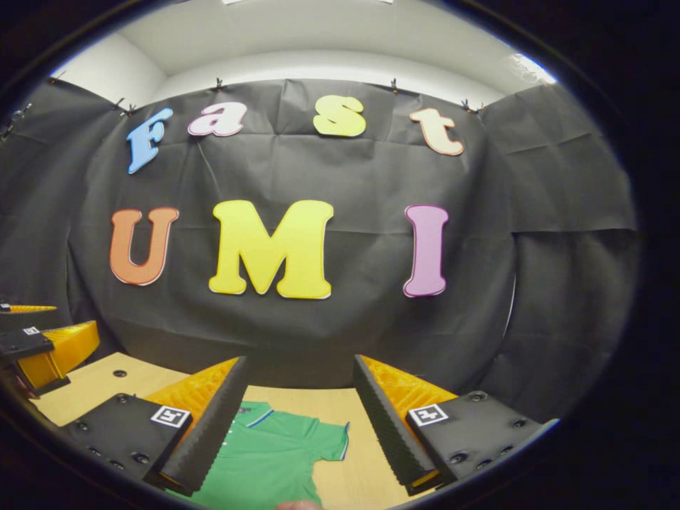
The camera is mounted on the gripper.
The surface at <193, 391> lies at a distance from the surface at <344, 428> of about 21.7 inches.
The surface at <352, 218> lies at a distance from the surface at <362, 345> of about 16.8 inches.
The surface at <299, 242> lies at a distance from the surface at <358, 271> of about 7.4 inches.
Measured from the camera, the surface at <352, 218> is 25.5 inches away.
